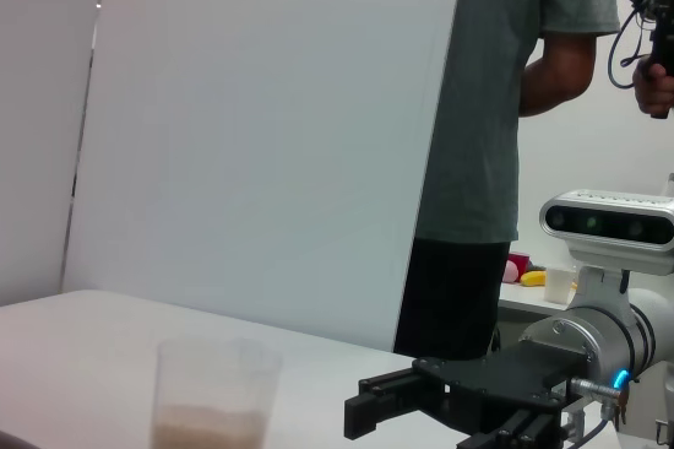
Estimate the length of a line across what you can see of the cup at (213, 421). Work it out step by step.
Actual size ≈ 6.2 cm
Opposite edges: (153, 416), (266, 426)
Apparent size = √((266 - 153)² + (426 - 416)²) = 113 px
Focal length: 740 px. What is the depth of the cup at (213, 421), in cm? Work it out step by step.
Distance = focal length · actual size / apparent size = 740 · 6.2 / 113 = 40.6 cm
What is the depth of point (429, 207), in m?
0.933
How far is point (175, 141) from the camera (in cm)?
83.3
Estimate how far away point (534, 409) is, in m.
0.353
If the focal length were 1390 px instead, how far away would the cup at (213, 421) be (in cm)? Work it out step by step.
Distance = focal length · actual size / apparent size = 1390 · 6.2 / 113 = 76.3 cm
